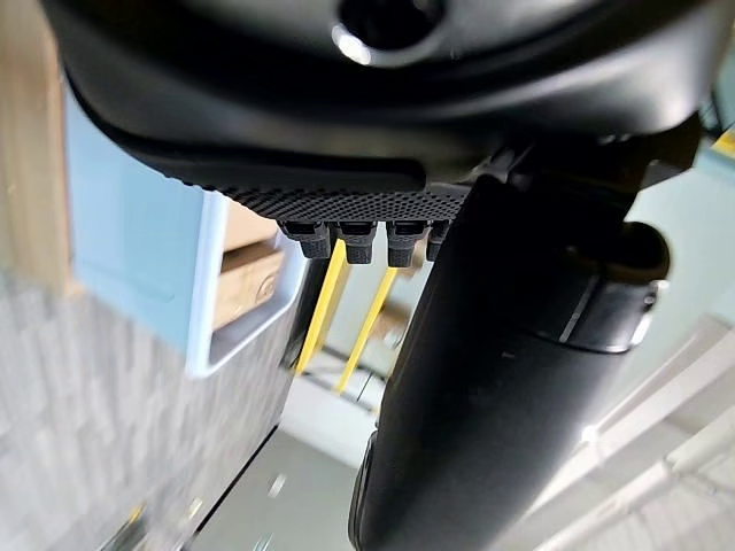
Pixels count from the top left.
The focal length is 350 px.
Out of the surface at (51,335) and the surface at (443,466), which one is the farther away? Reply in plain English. The surface at (51,335) is the farther one.
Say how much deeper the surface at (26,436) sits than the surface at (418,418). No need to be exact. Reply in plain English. Around 84cm deeper.
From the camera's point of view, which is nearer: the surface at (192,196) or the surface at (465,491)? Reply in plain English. The surface at (465,491) is closest.
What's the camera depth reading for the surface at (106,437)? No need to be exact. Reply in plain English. It's 120cm away.
